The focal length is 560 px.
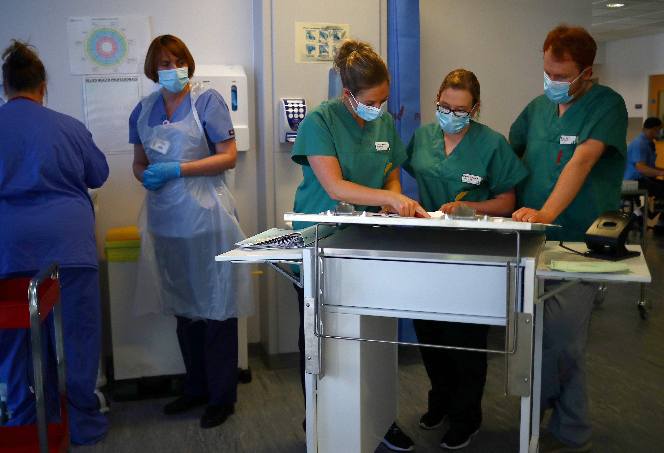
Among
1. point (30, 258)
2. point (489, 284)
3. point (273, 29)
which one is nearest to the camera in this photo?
point (489, 284)

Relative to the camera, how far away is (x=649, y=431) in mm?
2207

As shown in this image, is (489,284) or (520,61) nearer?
(489,284)

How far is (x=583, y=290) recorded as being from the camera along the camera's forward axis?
74.7 inches

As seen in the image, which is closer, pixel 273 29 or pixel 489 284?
pixel 489 284

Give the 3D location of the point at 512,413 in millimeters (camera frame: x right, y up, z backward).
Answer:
(764, -791, -2374)

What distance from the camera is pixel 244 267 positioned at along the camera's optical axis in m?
2.41

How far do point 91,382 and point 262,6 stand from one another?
1.85 metres

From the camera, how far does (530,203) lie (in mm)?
2110

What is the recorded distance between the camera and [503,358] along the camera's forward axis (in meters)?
2.99

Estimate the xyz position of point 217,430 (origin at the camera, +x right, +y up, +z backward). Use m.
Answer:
(-0.47, -0.83, -2.26)

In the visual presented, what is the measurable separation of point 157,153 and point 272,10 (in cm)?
92

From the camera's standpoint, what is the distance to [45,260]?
204 centimetres

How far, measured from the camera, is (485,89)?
10.9 ft

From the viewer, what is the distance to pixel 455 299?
1491 millimetres

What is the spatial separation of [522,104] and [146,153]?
2.23m

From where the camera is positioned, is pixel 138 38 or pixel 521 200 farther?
pixel 138 38

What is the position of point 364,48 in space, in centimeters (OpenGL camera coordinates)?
(11, 60, -188)

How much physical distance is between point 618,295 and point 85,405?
377 cm

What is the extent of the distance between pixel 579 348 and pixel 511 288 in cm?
72

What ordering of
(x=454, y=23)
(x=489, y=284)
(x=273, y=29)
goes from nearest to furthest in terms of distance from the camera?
(x=489, y=284), (x=273, y=29), (x=454, y=23)

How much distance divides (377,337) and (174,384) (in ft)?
4.16

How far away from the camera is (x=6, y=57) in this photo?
2.23 meters
